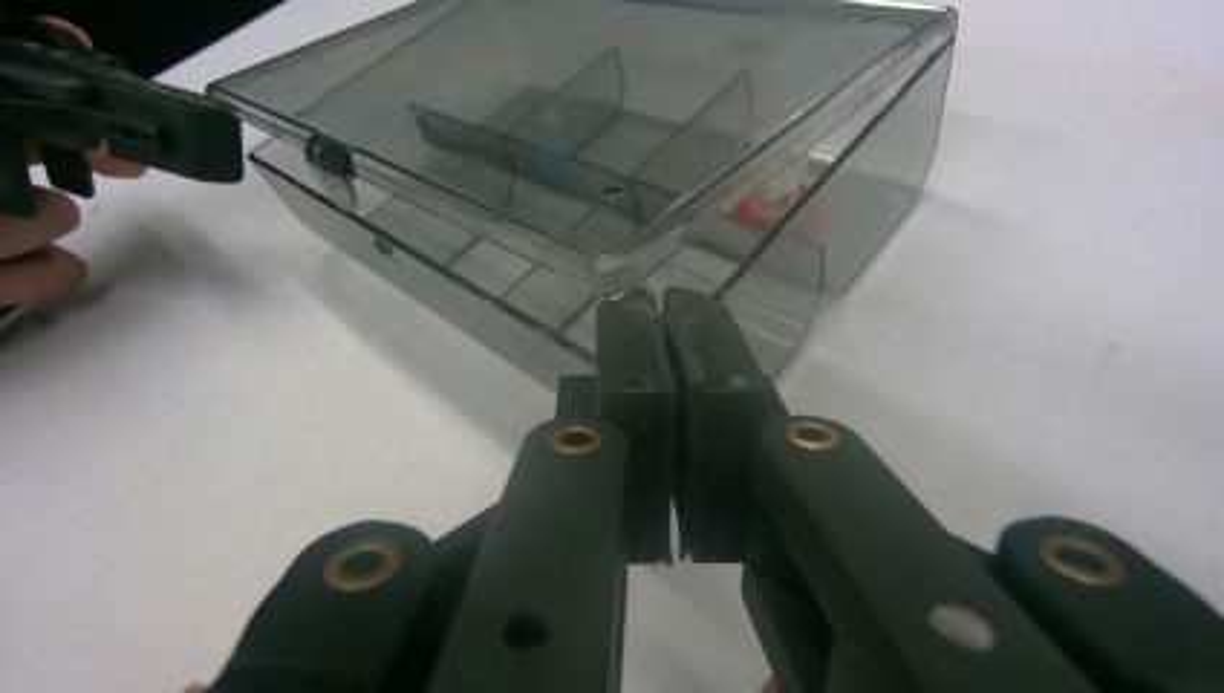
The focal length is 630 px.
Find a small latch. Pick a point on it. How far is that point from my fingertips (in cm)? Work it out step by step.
Where the fingertips would meet: pixel (660, 394), depth ≈ 11.2 cm
Small latch: pixel (333, 157), depth ≈ 16.8 cm
Ahead = object depth - fingertip depth = 16.8 - 11.2 = 5.6 cm
Right of the fingertips ≈ -8.4 cm
Down from the fingertips ≈ -6.0 cm
Total distance = sqrt(ahead^2 + right^2 + down^2) = sqrt(5.6^2 + (-8.4)^2 + (-6.0)^2) = 11.7 cm
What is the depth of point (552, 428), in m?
0.077
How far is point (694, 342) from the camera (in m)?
0.089
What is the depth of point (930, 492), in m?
0.129
